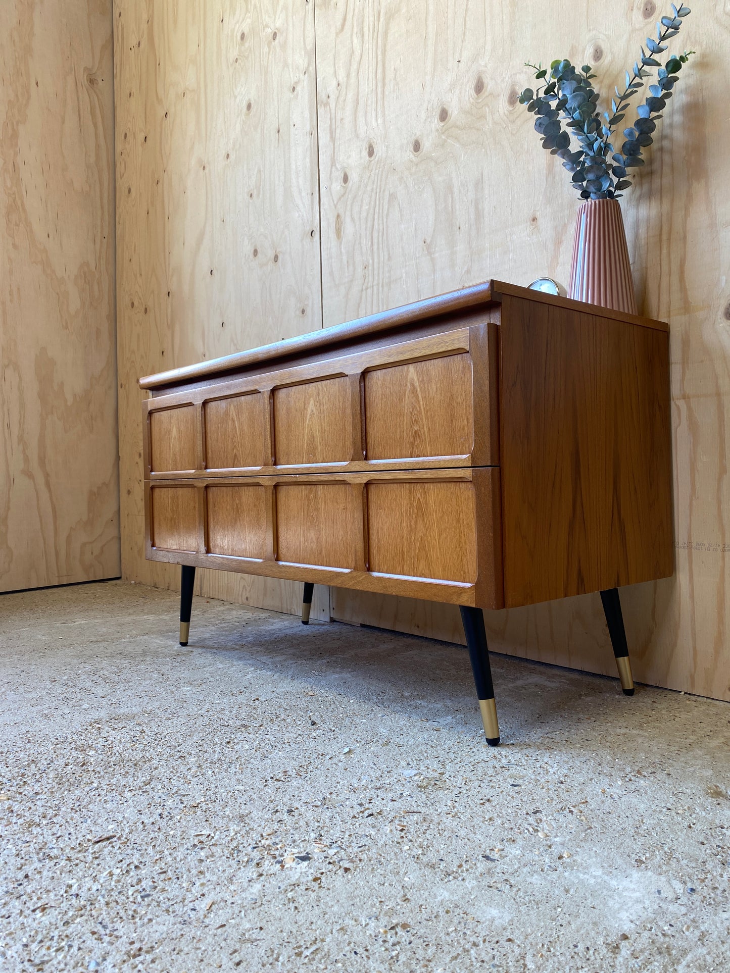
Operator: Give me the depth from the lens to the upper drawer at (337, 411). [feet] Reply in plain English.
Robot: From where the picture was taken, the upper drawer at (337, 411) is about 6.6 ft away.
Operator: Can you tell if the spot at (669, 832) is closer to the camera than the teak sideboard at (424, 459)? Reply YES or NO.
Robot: YES.
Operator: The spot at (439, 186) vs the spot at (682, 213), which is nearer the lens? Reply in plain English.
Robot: Of the spot at (439, 186) and the spot at (682, 213), the camera is closer to the spot at (682, 213).
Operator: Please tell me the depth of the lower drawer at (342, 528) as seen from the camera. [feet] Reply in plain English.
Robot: The lower drawer at (342, 528) is at a depth of 6.6 ft.
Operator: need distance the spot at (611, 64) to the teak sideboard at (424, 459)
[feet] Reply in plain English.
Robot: distance from the spot at (611, 64) to the teak sideboard at (424, 459) is roughly 3.0 ft
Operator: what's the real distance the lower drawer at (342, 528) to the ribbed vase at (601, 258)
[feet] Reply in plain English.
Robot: The lower drawer at (342, 528) and the ribbed vase at (601, 258) sit about 2.3 ft from each other.
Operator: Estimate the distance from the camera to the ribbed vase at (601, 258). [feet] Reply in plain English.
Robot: Relative to the camera, the ribbed vase at (601, 258) sits at a depth of 6.6 ft.
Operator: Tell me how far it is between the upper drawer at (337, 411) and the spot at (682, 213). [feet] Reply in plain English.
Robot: Between the upper drawer at (337, 411) and the spot at (682, 213), the distance is 2.5 ft.
